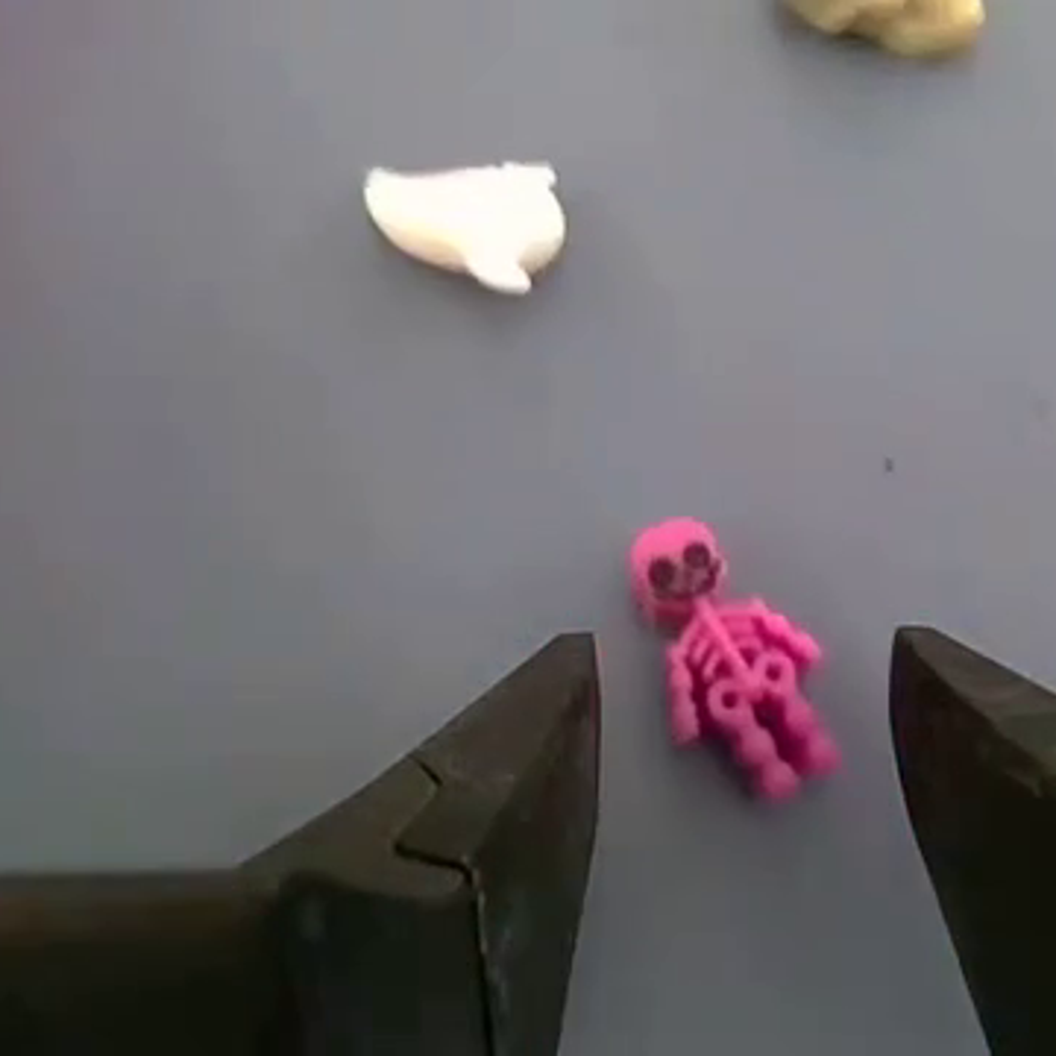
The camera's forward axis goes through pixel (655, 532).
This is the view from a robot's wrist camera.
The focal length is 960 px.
Where in 3D space is the skull, relative to the camera? Use the camera axes x right, y down, z forward and give the answer in inches.
[0.1, 0.2, 4.6]
Camera-frame coordinates of the pink skeleton (x right, y down, z forward), in inches?
[0.5, 0.6, 4.6]
